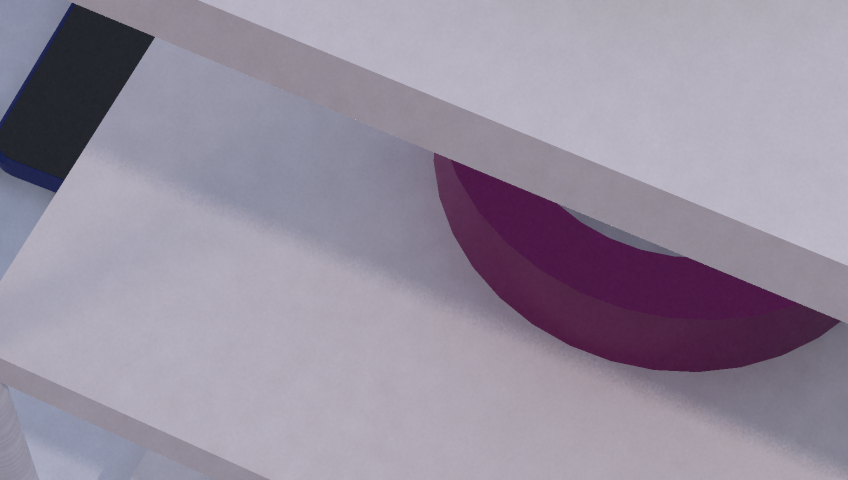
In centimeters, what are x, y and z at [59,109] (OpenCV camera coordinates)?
(-11.2, -4.0, 67.4)

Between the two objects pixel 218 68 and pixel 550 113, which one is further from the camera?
pixel 218 68

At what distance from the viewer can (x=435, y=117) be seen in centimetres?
29.1

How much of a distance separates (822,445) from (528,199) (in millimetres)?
78

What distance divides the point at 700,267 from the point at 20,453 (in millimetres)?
163

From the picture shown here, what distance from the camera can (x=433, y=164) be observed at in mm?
472

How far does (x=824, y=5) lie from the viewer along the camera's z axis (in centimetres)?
29.5

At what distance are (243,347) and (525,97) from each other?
175 mm

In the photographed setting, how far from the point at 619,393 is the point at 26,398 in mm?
246

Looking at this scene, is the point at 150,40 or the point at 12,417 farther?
the point at 150,40

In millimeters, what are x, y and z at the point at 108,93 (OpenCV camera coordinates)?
(-97, -45, 677)

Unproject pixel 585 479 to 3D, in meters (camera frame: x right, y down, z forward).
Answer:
(0.032, 0.048, 0.438)

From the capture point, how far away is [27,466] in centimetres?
50.2

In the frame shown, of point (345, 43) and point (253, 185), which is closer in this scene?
point (345, 43)

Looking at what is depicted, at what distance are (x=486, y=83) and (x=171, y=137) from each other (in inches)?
7.71

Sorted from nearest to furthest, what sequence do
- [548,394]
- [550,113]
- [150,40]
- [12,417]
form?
[550,113], [548,394], [12,417], [150,40]

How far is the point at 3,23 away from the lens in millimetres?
698

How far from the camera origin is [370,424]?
442mm

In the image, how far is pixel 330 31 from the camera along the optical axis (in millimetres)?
291

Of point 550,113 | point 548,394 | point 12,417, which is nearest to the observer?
point 550,113

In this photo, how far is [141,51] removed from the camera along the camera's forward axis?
68.5 cm

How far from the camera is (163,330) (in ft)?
1.480
